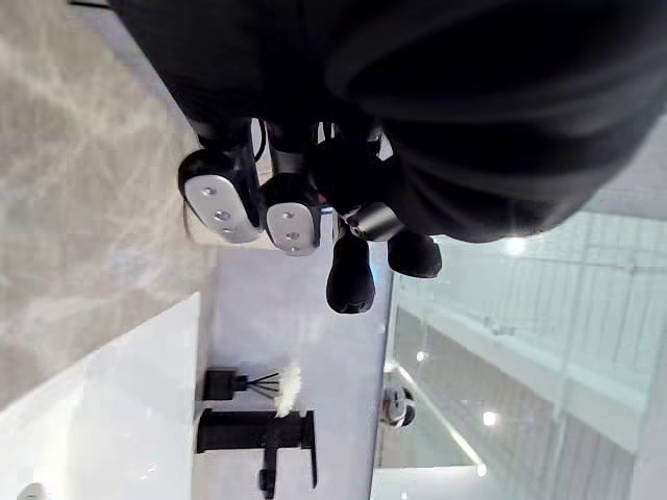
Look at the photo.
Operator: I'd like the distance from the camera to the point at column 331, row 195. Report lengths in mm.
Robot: 95 mm
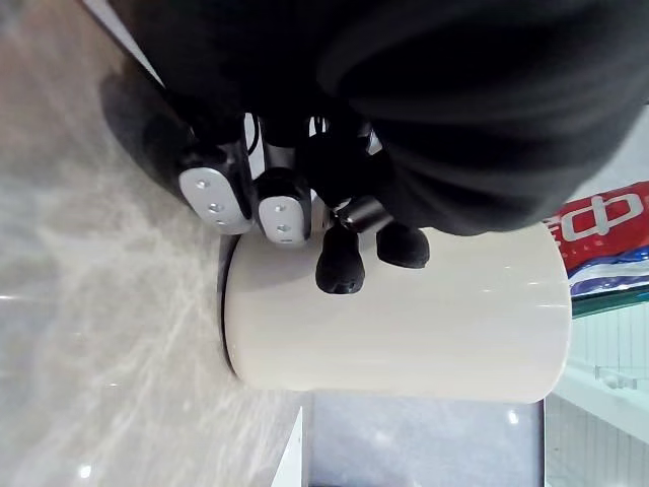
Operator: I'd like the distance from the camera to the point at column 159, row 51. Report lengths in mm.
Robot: 65 mm
